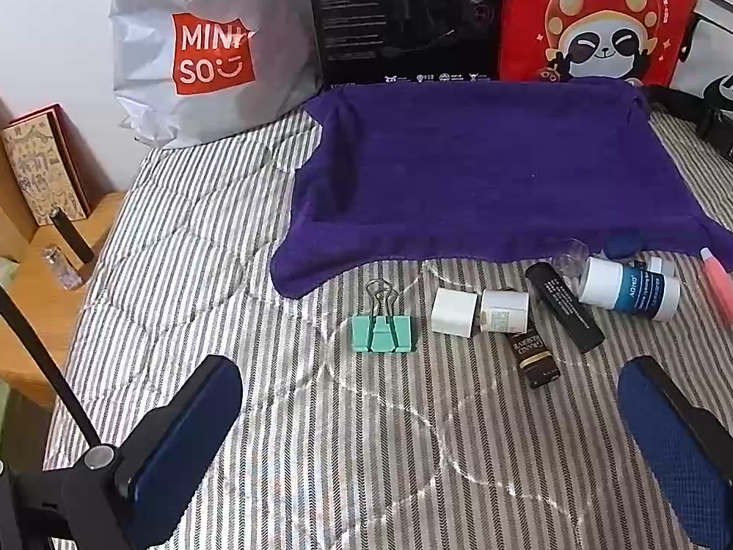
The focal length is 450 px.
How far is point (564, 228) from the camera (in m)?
0.336
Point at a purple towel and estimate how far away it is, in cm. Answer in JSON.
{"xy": [502, 172], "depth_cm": 42.3}
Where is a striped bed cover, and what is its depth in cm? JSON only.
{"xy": [392, 514], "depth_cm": 23.3}
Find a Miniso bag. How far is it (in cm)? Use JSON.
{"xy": [212, 50], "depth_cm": 37.2}
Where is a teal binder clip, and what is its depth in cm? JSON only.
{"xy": [379, 331], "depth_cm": 30.6}
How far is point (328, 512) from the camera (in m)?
0.233
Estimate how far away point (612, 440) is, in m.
0.259
